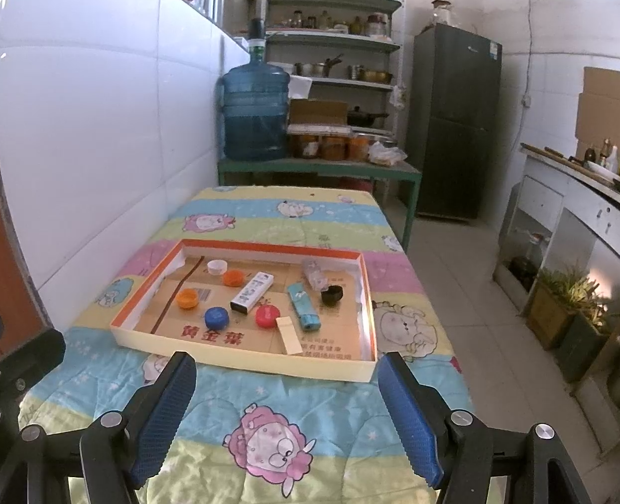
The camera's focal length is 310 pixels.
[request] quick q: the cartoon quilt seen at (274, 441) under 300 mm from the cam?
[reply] Yes
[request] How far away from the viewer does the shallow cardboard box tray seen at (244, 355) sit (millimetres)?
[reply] 288
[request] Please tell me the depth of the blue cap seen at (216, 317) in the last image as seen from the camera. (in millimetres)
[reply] 349
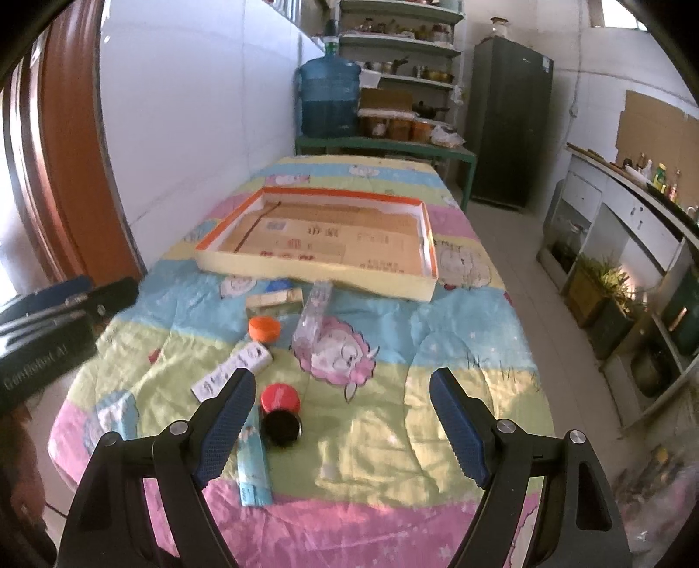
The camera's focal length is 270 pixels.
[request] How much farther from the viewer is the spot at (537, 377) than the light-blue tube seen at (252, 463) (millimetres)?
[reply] 64
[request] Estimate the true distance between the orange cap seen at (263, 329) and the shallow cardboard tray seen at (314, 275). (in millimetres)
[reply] 88
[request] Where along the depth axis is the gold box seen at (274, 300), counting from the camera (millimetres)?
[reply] 265
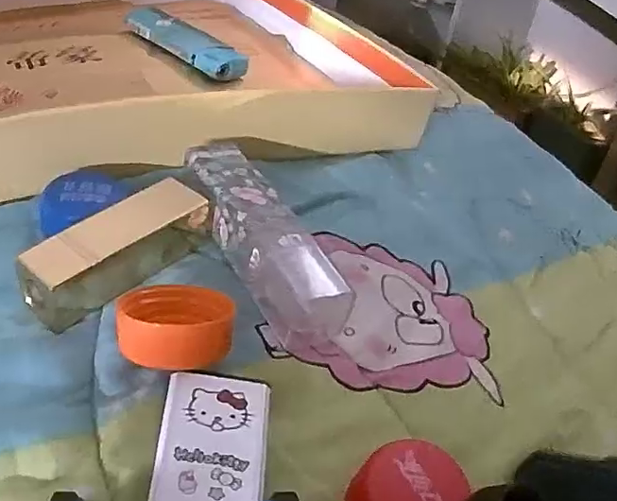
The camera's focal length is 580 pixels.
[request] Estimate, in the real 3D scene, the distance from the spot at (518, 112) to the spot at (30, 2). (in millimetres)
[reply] 1217
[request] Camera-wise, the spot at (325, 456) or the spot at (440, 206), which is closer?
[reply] spot at (325, 456)
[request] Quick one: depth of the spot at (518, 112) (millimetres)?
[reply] 1323
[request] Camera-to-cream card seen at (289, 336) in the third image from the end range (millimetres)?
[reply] 328
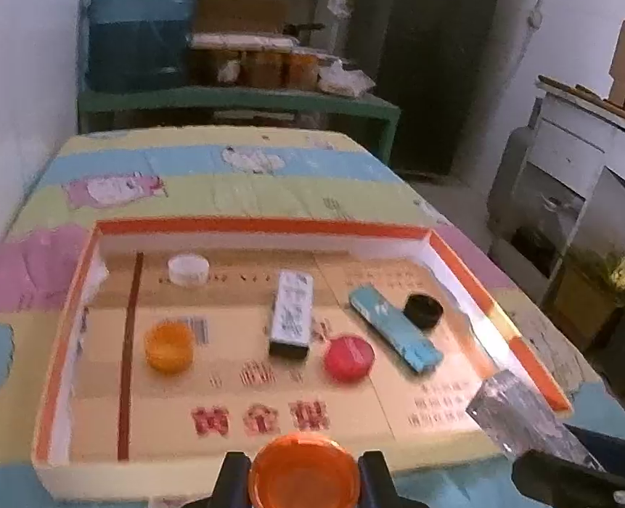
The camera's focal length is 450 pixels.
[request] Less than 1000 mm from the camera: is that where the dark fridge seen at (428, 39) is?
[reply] No
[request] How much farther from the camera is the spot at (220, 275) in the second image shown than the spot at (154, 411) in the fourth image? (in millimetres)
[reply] 97
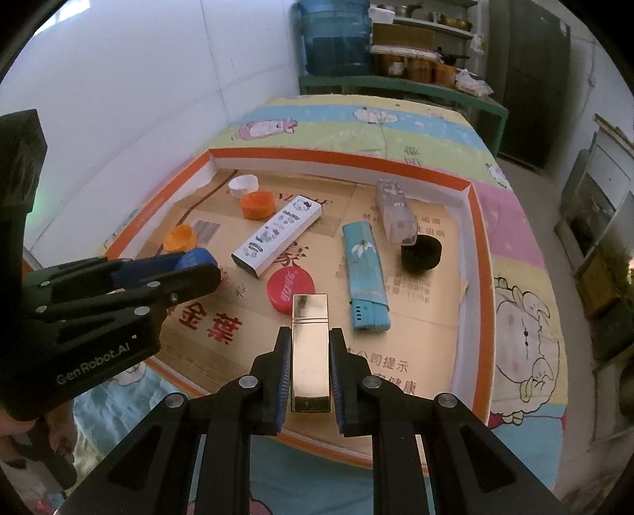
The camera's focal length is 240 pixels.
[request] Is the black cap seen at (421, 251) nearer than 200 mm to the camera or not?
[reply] Yes
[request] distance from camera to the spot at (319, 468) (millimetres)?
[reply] 97
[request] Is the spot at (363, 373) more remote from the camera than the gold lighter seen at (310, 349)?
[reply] No
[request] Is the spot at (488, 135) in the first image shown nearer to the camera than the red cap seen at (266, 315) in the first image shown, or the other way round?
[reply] red cap seen at (266, 315) in the first image shown
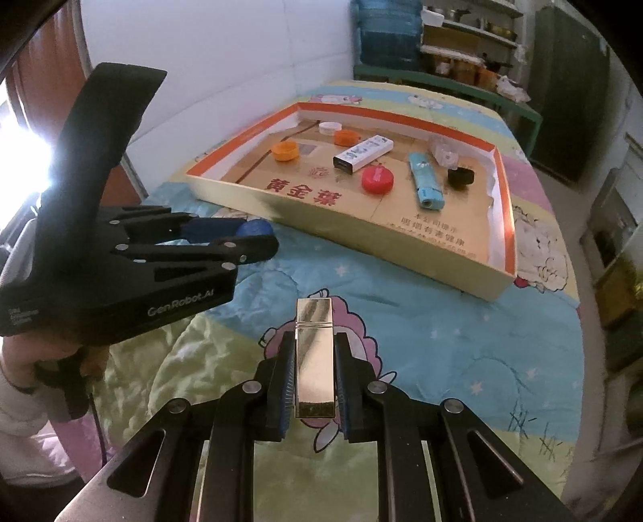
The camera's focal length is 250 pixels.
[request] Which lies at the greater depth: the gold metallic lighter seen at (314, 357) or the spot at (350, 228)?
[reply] spot at (350, 228)
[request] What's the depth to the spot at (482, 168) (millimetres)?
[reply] 239
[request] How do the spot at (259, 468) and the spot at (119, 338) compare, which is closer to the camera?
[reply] spot at (119, 338)
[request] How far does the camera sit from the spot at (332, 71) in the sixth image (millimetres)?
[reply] 606
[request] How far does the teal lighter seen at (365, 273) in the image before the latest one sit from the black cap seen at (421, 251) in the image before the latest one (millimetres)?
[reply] 44
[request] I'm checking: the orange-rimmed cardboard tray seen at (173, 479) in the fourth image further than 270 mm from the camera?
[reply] No
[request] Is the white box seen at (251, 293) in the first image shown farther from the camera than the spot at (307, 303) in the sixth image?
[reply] Yes
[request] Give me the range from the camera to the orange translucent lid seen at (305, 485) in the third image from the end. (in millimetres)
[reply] 108
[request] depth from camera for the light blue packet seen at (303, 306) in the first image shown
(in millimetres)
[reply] 382
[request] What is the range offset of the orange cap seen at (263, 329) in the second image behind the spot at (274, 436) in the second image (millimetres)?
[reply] 72
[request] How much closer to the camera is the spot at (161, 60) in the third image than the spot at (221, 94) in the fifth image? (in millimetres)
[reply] 95
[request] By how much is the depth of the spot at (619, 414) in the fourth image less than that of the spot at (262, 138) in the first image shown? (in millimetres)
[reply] 870
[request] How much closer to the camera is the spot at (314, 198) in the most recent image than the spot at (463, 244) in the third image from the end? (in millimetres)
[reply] 272
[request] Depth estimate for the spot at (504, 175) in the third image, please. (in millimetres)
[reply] 292
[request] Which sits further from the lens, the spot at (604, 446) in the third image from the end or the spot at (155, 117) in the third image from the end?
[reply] spot at (155, 117) in the third image from the end
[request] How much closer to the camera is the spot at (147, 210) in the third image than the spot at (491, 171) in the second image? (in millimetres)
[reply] 1599
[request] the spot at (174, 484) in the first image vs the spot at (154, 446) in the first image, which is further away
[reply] spot at (174, 484) in the first image
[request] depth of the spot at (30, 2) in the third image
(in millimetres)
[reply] 334
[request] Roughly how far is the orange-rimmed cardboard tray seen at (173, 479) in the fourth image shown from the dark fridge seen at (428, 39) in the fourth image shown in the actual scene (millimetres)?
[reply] 2238
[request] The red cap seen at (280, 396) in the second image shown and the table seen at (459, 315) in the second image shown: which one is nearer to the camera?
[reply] red cap
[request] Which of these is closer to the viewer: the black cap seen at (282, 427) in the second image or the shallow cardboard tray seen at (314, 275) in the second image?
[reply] black cap
